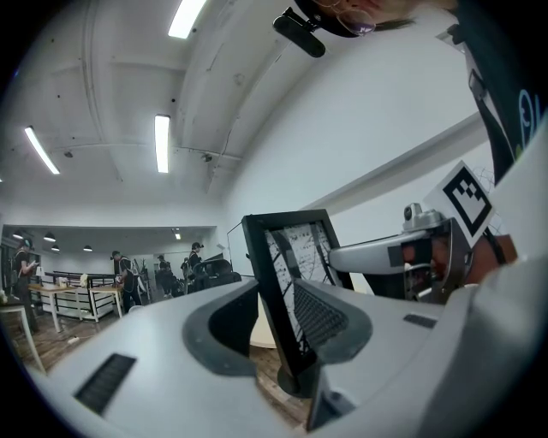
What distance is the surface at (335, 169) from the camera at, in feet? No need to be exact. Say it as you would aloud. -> three feet
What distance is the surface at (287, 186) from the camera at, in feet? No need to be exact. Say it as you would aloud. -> five feet
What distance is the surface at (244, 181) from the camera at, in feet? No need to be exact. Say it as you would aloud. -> eight feet
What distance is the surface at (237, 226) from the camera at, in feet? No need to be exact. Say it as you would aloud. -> eight feet
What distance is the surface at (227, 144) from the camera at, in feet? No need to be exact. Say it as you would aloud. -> seven feet
